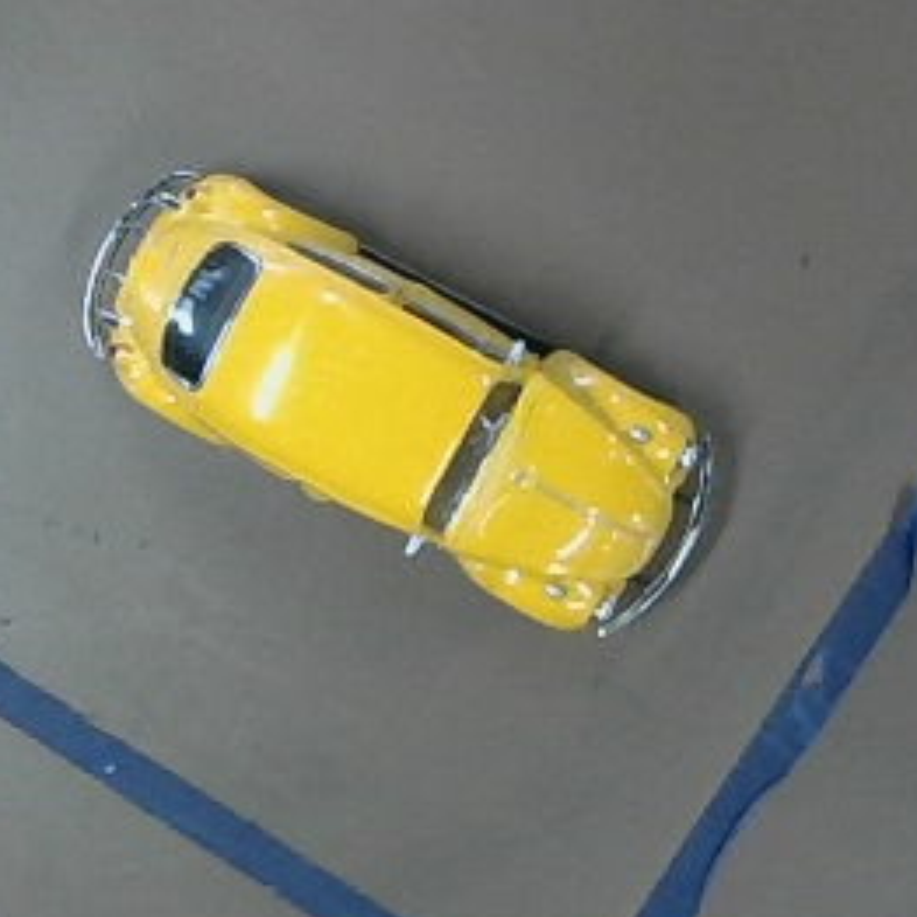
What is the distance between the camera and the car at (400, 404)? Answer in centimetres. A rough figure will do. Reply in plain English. The estimated depth of the car at (400, 404) from the camera is 29 centimetres.
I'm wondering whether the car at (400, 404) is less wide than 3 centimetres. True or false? false
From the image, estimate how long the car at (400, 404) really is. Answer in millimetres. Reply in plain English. The actual length of the car at (400, 404) is close to 133 millimetres.
